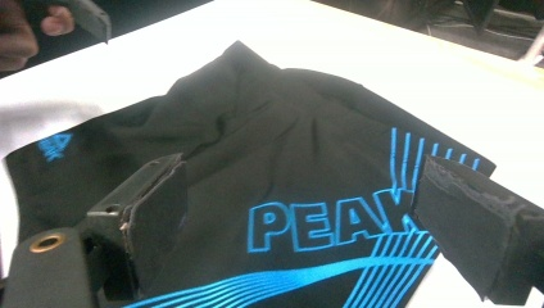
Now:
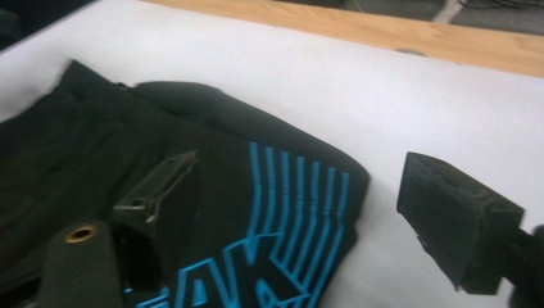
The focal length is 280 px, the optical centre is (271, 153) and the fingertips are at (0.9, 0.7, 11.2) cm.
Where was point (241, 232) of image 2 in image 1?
[387, 185]
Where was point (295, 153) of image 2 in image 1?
[430, 139]
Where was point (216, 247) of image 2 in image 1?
[365, 190]
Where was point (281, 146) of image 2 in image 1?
[414, 135]
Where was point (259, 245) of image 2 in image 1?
[401, 195]
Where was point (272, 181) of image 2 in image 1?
[406, 157]
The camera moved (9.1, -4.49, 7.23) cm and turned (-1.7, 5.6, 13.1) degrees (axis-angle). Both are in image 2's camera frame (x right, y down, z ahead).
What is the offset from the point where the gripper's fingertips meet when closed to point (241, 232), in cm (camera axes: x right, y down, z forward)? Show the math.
Same point in image 1: (387, 185)
Lens distortion: small
Without the rotation = (387, 185) rotated by (1.7, -5.6, -13.1) degrees = (359, 153)
Parallax in x = 359 − 241 = 118 px
Pixels from centre = 359 − 271 = 88 px
Depth = (focal length × move right − pixels from centre × move ahead) / parallax = (280 × 9.1 − 88 × 7.23) / 118 = (2548 − 636.24) / 118 = 1911.76 / 118 = 16.2 cm
Right of the camera = (x − centre x) × depth / focal length = (241 − 271) × 16.2 / 280 = -1.7 cm
Down from the camera = (y − centre y) × depth / focal length = (232 − 153) × 16.2 / 280 = 4.6 cm
Offset = (right, down, depth) − fingertips = (-1.7, 4.6, 16.2) − (0.9, 0.7, 11.2) = (-2.6, 3.9, 5.0) cm
Between the fingers? no
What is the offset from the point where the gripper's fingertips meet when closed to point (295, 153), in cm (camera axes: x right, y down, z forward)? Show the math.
Same point in image 1: (430, 139)
Lens distortion: small
Without the rotation = (430, 139) rotated by (1.7, -5.6, -13.1) degrees = (389, 100)
Parallax in x = 389 − 295 = 94 px
Pixels from centre = 389 − 271 = 118 px
Depth = (focal length × move right − pixels from centre × move ahead) / parallax = (280 × 9.1 − 118 × 7.23) / 94 = (2548 − 853.14) / 94 = 1694.86 / 94 = 18.0 cm
Right of the camera = (x − centre x) × depth / focal length = (295 − 271) × 18.0 / 280 = 1.5 cm
Down from the camera = (y − centre y) × depth / focal length = (153 − 153) × 18.0 / 280 = 0.0 cm
Offset = (right, down, depth) − fingertips = (1.5, 0.0, 18.0) − (0.9, 0.7, 11.2) = (0.6, -0.7, 6.8) cm
Between the fingers? no
